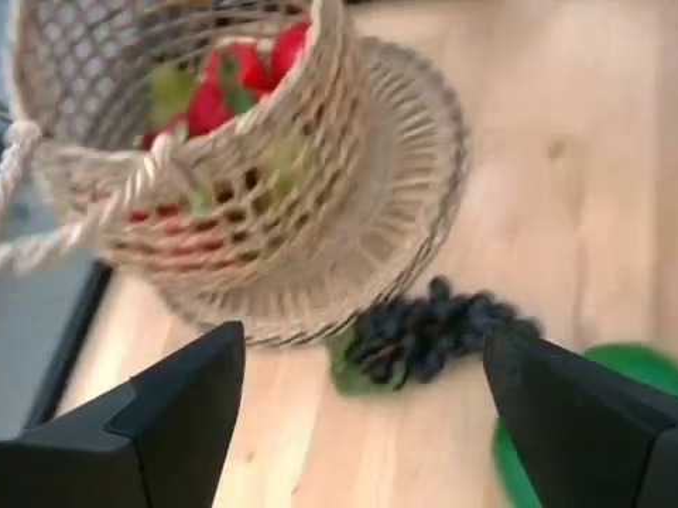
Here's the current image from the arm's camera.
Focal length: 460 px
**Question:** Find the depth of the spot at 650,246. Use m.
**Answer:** The distance between the camera and the spot at 650,246 comes out to 0.349 m.

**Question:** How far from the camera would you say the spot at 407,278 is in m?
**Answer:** The distance between the camera and the spot at 407,278 comes out to 0.402 m.

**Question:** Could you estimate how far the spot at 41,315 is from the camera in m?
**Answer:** The spot at 41,315 appears at a camera distance of 1.988 m.

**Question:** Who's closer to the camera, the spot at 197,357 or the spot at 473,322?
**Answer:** Of the spot at 197,357 and the spot at 473,322, the camera is closer to the spot at 197,357.

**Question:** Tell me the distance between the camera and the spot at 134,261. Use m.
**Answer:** Judging by eye, the spot at 134,261 is 0.353 m from the camera.

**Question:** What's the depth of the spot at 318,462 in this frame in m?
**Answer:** The spot at 318,462 appears at a camera distance of 0.373 m.

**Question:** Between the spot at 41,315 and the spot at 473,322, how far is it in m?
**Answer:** The 3D distance between the spot at 473,322 and the spot at 41,315 comes to 2.195 m.

